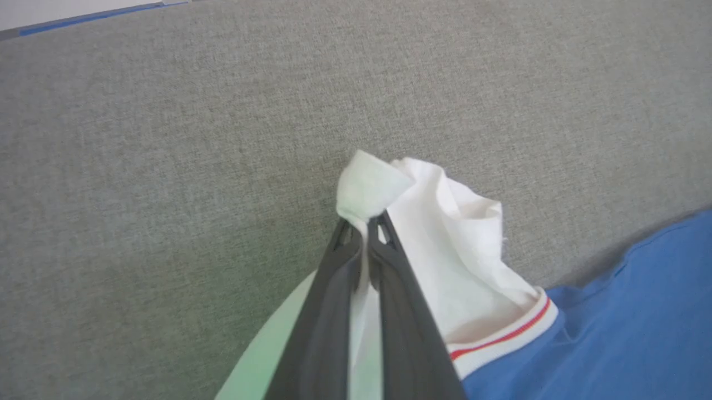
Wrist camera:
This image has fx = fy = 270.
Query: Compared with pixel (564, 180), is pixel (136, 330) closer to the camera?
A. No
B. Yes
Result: B. Yes
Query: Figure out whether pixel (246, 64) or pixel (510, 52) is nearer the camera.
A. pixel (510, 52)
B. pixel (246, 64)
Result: B. pixel (246, 64)
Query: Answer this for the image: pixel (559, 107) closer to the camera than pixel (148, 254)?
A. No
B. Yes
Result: A. No
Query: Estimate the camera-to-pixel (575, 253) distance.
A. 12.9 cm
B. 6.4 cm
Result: A. 12.9 cm
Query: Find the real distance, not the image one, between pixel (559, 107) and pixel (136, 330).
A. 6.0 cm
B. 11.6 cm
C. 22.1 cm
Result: C. 22.1 cm
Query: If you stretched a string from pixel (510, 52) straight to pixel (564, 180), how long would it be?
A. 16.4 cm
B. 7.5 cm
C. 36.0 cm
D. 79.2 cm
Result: B. 7.5 cm
